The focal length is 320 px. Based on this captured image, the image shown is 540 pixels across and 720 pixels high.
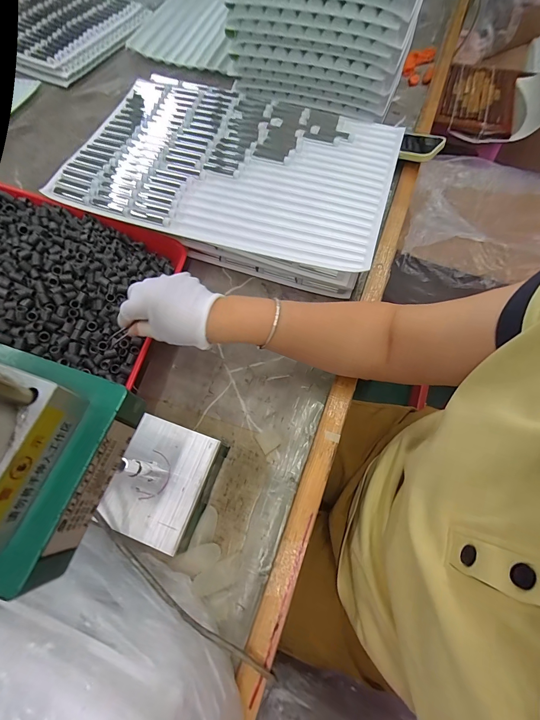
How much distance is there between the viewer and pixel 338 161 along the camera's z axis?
1.660ft

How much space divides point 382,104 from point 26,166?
27.21 inches

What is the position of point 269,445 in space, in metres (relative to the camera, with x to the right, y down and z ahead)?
(0.000, 0.109, 0.400)

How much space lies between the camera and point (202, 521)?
0.36 m

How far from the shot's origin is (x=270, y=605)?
0.32 metres

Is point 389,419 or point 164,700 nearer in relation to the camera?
point 164,700

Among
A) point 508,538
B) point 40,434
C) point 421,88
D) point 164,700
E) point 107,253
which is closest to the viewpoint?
point 40,434

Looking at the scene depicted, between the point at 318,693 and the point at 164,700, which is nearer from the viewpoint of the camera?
the point at 164,700

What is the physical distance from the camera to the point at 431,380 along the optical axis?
12.99 inches

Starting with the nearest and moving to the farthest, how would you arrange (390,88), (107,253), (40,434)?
(40,434) < (107,253) < (390,88)

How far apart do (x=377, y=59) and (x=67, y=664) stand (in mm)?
875

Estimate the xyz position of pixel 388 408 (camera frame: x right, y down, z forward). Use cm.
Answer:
(18.9, 7.8, 50.2)

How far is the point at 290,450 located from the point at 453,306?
0.801 feet

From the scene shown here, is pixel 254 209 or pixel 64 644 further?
pixel 254 209

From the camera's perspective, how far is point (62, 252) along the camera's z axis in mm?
428

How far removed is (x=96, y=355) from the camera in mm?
413

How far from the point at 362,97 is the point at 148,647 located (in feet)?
2.81

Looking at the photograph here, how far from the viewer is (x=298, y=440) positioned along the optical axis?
404 mm

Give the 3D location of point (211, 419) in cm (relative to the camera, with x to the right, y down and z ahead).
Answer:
(-7.8, 7.9, 41.8)

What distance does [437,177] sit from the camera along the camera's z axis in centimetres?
88.0

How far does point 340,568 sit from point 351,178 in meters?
0.57

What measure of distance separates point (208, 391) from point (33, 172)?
57.1 cm

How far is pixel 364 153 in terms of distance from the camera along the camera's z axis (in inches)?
20.14
